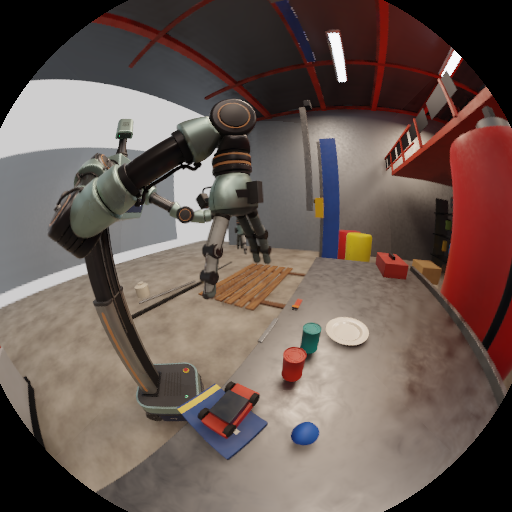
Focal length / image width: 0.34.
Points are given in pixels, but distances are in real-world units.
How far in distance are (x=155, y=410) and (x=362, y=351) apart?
46.78 inches

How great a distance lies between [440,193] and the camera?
2859mm

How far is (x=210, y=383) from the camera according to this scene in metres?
1.12

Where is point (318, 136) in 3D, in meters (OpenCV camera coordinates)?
(2.010, -3.843, 4.367)

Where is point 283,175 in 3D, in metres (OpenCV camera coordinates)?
(0.919, -2.689, 5.287)

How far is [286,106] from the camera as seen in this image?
4248mm

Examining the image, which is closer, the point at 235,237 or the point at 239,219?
the point at 239,219

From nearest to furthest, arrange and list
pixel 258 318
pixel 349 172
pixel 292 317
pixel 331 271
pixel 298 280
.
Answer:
pixel 292 317 → pixel 331 271 → pixel 258 318 → pixel 298 280 → pixel 349 172

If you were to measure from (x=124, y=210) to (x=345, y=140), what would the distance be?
235.79 inches

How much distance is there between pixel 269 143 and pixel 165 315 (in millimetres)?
5963

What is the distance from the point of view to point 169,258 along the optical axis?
16.960 ft

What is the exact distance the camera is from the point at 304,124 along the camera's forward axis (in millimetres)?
2088

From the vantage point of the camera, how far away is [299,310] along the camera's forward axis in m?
0.76

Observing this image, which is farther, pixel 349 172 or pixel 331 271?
pixel 349 172

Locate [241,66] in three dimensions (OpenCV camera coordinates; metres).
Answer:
(-0.347, -4.529, 2.301)

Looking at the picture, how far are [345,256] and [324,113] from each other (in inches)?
186.62

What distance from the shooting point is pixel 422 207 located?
3.35m

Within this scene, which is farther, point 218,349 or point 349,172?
point 349,172

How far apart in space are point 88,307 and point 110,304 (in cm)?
280.6

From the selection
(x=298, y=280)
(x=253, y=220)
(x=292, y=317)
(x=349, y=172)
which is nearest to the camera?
(x=253, y=220)

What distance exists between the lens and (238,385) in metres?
0.34

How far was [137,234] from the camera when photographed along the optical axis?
23.870 ft

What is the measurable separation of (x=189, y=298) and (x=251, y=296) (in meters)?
1.01
